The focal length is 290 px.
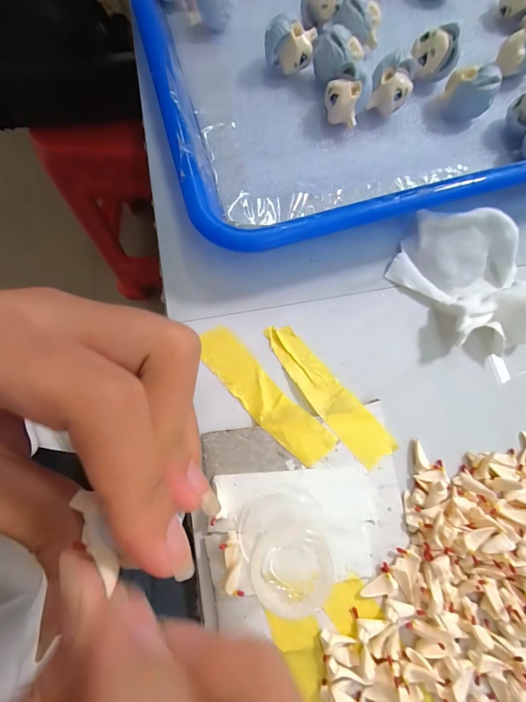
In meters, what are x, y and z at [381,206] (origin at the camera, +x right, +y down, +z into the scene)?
(0.058, -0.070, 0.142)

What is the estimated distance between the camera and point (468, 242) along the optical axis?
157mm

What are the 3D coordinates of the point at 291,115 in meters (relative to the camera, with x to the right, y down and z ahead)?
(0.017, -0.139, 0.172)

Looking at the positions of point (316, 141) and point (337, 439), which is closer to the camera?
point (337, 439)

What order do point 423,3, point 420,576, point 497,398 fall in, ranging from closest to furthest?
point 420,576 → point 497,398 → point 423,3

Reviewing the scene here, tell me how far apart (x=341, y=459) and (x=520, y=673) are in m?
0.108

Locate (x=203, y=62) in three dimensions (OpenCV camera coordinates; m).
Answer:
(-0.037, -0.182, 0.184)

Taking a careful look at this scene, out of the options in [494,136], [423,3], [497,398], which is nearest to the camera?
[497,398]

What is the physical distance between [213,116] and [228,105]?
0.043 ft

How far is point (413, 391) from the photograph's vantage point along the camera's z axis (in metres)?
0.158

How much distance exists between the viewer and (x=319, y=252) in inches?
6.06

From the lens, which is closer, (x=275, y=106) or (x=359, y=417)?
(x=359, y=417)

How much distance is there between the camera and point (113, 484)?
0.063 meters

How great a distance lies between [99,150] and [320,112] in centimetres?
51.2

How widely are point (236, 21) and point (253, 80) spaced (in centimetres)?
3.5

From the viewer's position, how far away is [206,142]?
0.547 ft

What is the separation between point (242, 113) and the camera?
0.173 meters

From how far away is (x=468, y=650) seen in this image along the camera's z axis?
0.410 ft

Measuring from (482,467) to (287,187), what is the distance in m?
0.175

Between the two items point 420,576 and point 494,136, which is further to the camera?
point 494,136

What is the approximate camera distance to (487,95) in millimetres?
166

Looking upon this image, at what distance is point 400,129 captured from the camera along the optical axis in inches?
7.05

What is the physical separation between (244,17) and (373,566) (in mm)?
307
